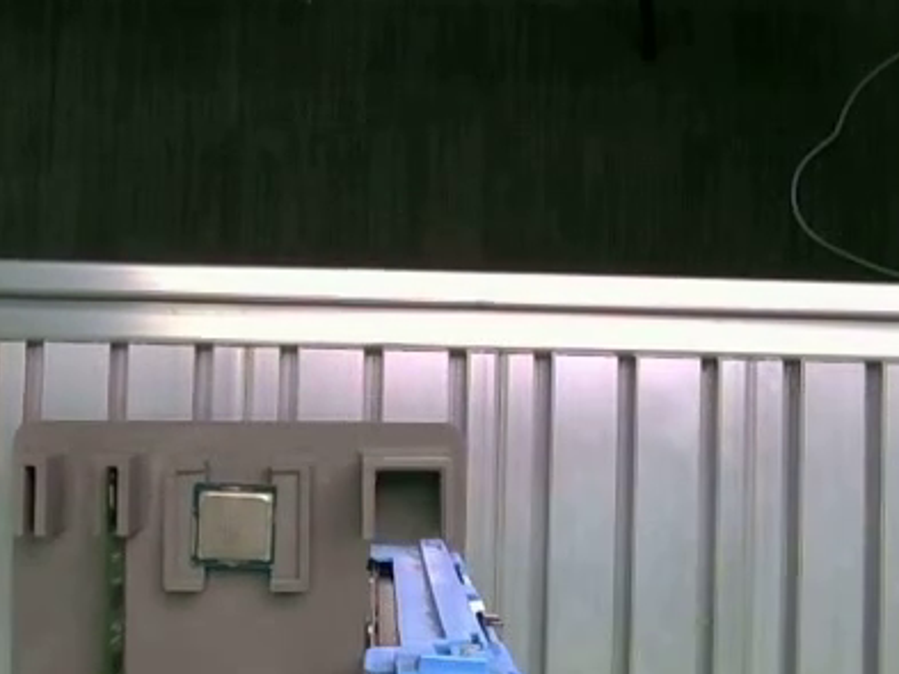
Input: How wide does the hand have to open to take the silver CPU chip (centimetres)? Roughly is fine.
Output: 3 cm
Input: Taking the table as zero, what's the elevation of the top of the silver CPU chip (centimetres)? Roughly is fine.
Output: 2 cm
